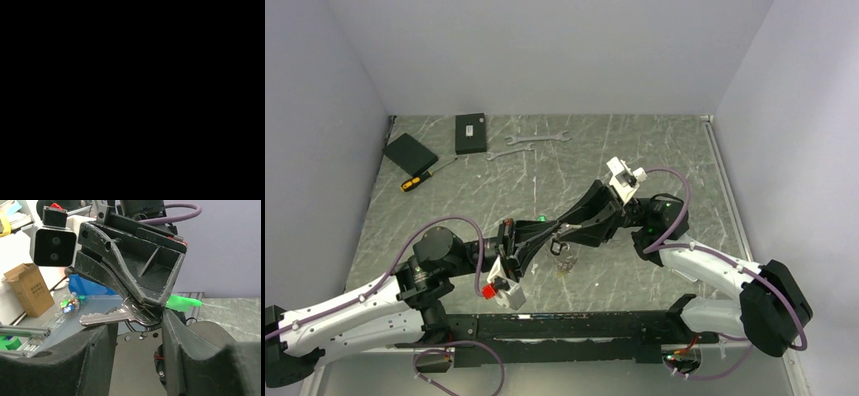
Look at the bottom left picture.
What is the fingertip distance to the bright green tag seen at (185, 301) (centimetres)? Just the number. 3.4
